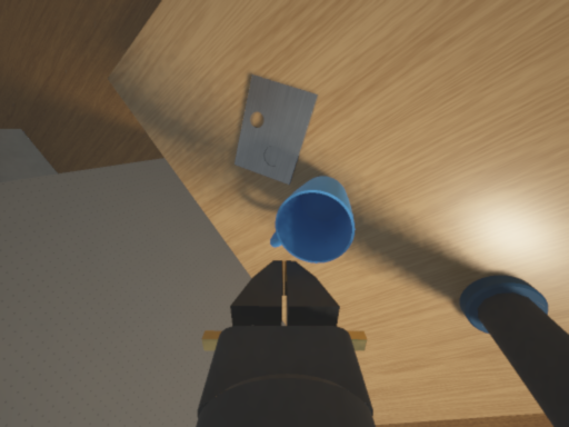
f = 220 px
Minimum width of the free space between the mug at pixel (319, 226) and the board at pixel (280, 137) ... 0.019 m
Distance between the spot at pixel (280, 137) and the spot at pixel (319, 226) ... 0.136 m
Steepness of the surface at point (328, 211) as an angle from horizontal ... 0°
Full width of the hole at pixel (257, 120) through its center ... 0.020 m
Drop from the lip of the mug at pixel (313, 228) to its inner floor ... 0.102 m
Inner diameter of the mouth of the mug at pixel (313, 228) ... 0.077 m
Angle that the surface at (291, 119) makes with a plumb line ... 90°
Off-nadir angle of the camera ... 25°
